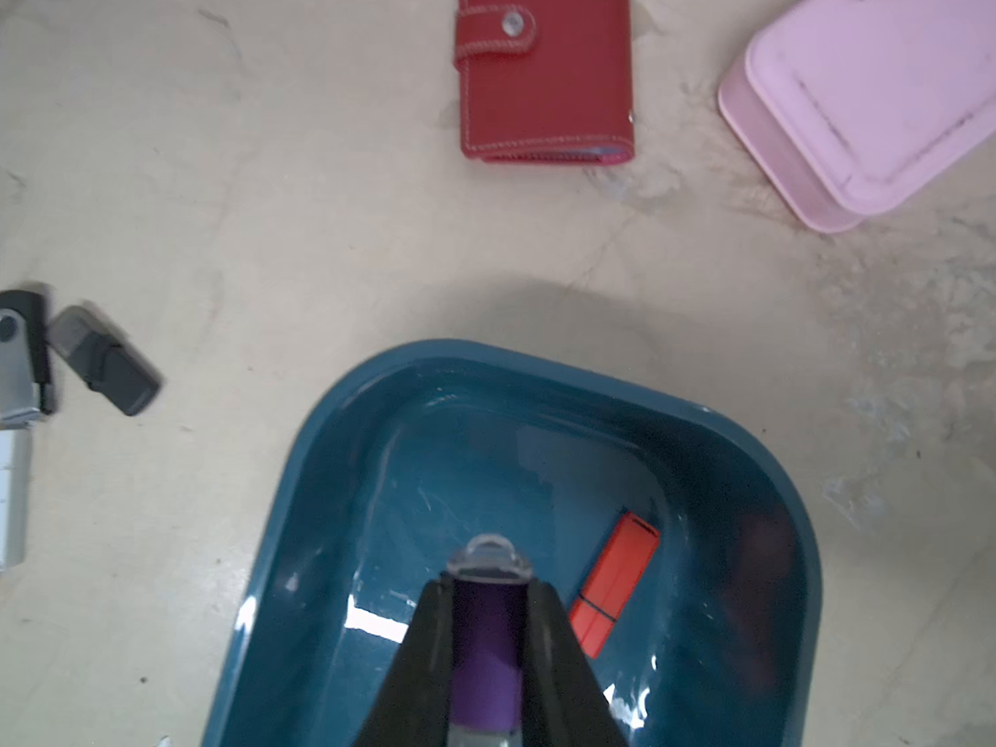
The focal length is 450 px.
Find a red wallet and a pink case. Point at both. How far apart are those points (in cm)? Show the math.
Red wallet: pixel (543, 16), depth ≈ 20.5 cm
Pink case: pixel (917, 49), depth ≈ 18.9 cm
Offset across the image ≈ 15.7 cm
Depth offset = 20.5 − 18.9 = 1.6 cm
Straight-line distance = √(offset across the image² + depth offset²) = √(15.7² + 1.6²) = 15.8 cm
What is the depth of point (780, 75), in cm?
18.8
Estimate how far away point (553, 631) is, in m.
0.078
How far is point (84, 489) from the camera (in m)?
0.203
